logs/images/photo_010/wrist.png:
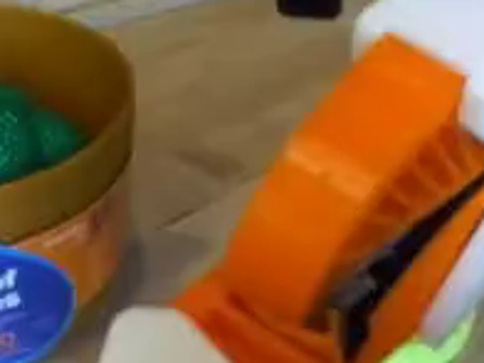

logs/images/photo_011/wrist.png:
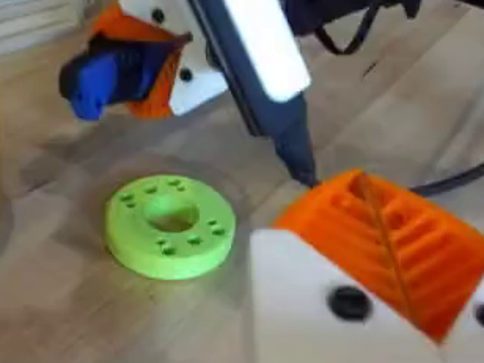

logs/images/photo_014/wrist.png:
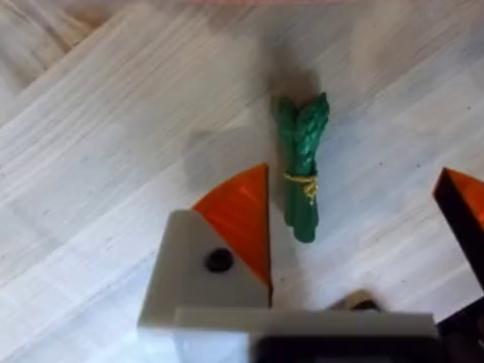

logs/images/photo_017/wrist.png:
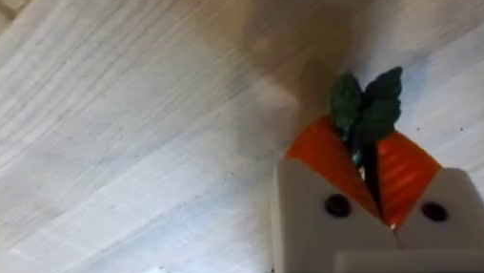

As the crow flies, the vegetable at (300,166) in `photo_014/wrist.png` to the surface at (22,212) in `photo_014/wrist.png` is 8 in.
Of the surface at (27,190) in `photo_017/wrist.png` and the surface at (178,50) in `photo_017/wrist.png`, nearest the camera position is the surface at (178,50) in `photo_017/wrist.png`.
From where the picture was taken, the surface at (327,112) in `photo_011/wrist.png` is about 22 in away.
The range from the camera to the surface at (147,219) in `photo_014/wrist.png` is 10 in.
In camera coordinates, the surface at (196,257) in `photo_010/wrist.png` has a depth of 17 in.
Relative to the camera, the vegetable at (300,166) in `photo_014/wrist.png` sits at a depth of 9 in.
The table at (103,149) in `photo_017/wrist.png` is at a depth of 8 in.
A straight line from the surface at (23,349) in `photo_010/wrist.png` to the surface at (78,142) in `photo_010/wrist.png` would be 3 in long.
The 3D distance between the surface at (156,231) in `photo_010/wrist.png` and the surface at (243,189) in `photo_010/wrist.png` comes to 2 in.
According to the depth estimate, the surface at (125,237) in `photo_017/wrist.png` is 10 in from the camera.
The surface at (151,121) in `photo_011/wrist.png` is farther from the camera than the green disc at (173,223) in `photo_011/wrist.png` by 4 in.
